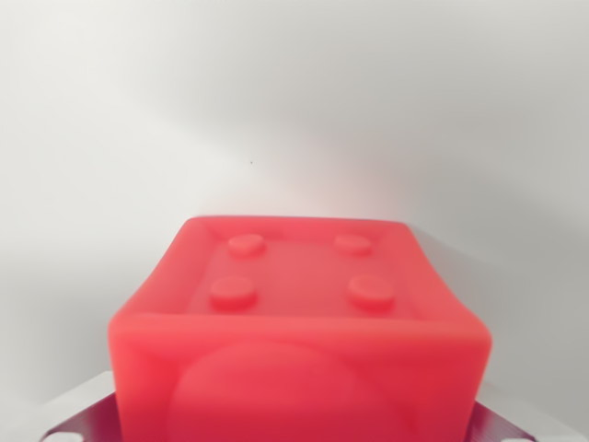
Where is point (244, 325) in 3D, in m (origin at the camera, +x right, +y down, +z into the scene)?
(-0.008, 0.015, 0.068)

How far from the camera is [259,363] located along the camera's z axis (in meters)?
0.069

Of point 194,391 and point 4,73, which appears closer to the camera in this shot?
point 194,391

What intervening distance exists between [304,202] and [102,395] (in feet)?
0.195

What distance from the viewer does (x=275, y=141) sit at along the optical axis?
0.361 ft

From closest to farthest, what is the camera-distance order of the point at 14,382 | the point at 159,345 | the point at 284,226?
the point at 159,345
the point at 284,226
the point at 14,382

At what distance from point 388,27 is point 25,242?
0.101 m

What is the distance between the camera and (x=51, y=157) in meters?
0.111

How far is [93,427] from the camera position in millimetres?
84

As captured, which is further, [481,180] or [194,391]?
[481,180]

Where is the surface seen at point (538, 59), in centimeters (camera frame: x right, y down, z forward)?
(5.3, -3.6, 10.4)

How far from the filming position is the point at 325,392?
0.071 meters

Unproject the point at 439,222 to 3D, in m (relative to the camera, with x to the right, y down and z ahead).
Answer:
(0.034, 0.000, 0.116)

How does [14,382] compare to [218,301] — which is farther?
[14,382]

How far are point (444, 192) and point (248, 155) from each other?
48mm

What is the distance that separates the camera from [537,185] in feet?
0.370

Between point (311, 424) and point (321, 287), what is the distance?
2.2 centimetres

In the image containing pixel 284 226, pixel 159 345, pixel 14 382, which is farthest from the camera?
pixel 14 382

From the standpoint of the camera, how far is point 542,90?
10.6 centimetres

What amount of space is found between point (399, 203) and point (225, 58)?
5.3cm

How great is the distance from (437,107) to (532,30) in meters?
0.025

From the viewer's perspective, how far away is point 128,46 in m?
0.104

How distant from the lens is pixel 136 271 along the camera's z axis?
0.120 metres
